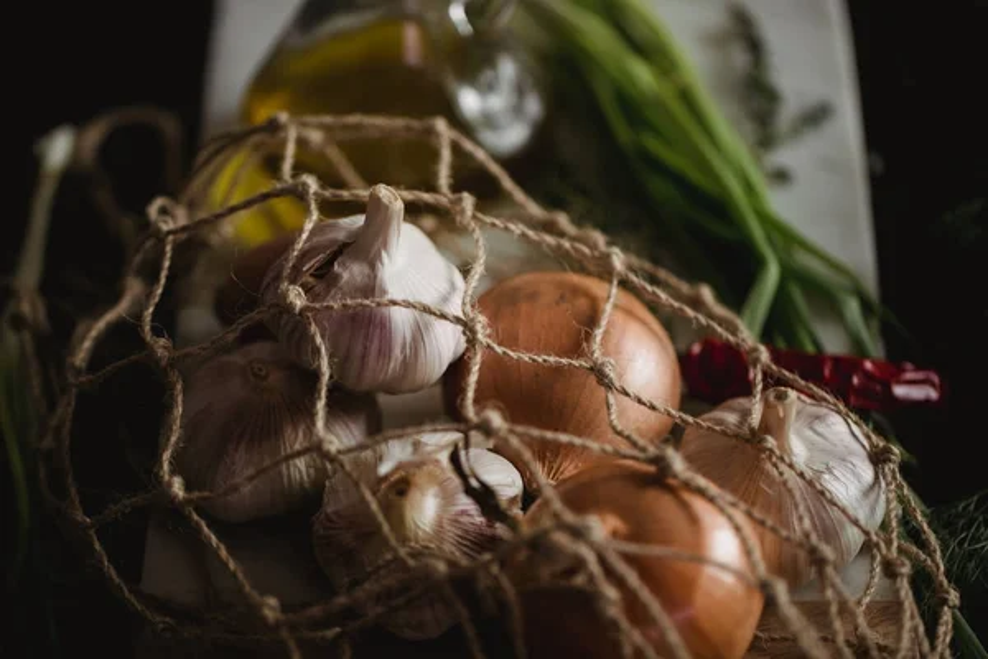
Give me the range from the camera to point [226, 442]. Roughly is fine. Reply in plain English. The estimated depth of point [226, 442] from the camera is 445 mm.
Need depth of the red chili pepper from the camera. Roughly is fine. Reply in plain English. The z-distance from the camera to the red chili pepper is 506 mm.
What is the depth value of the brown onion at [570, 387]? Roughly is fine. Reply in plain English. In camera coordinates, the brown onion at [570, 387] has a depth of 447 mm.
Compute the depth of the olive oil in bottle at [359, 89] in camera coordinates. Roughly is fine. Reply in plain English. The z-distance from the camera to the olive oil in bottle at [359, 89] is 571 mm.
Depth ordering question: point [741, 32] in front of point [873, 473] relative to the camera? no
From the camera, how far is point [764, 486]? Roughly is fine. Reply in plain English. Along the camera's viewing axis, point [764, 486] is 431 mm out.
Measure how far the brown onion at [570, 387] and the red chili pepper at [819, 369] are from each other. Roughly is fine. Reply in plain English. As the crow flies, the brown onion at [570, 387] to the red chili pepper at [819, 369] is 105 mm.
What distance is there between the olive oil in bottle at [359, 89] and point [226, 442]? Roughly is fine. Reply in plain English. The Euclidean distance from the olive oil in bottle at [359, 89] to point [226, 442] measures 180 mm.
